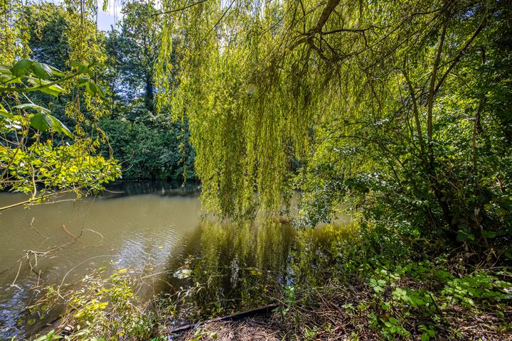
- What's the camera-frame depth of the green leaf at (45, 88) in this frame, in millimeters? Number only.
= 566
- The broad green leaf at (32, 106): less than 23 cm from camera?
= nope
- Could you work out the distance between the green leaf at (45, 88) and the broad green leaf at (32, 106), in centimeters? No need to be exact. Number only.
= 5
